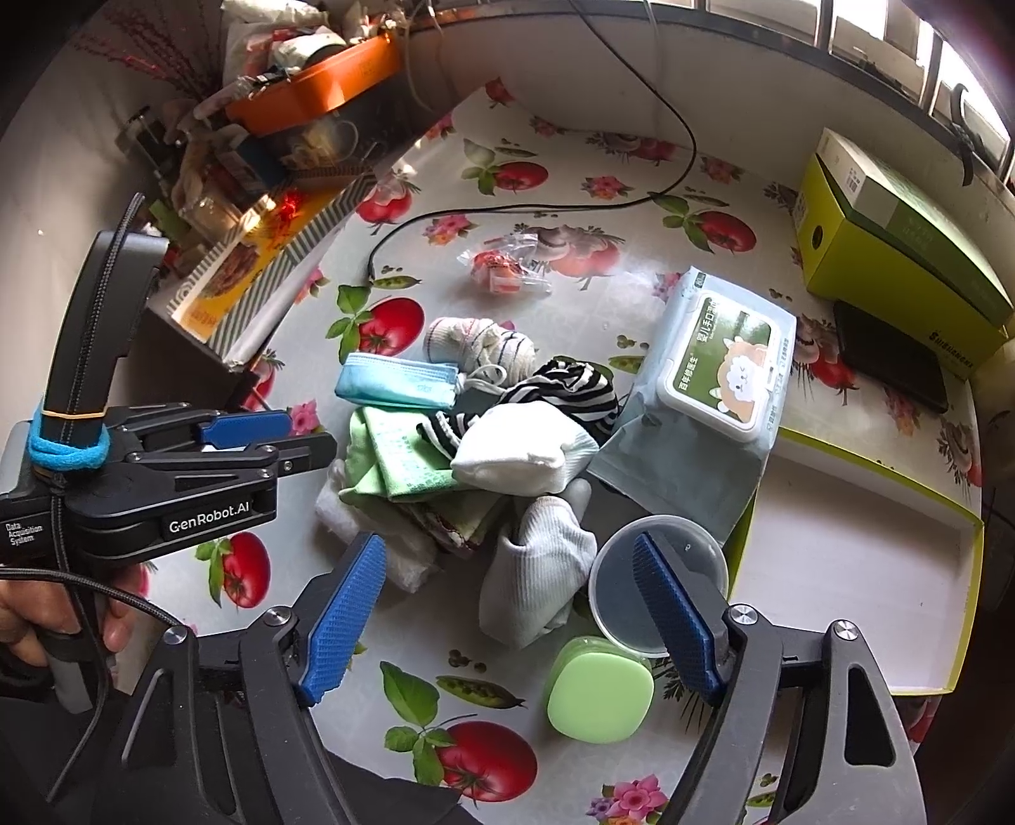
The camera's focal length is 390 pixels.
> Could you check if the blue face mask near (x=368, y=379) is to the left or right of the black-and-white striped cloth near (x=576, y=388) in this image?
a) left
b) right
a
> Keeping the white sock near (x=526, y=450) where it is, which way must the blue face mask be moved to reach it, right or left?
a) right
b) left
a
> If the fingers spread to 3.5 centimetres, is the white sock narrow enough for them?
a) Yes
b) No
b
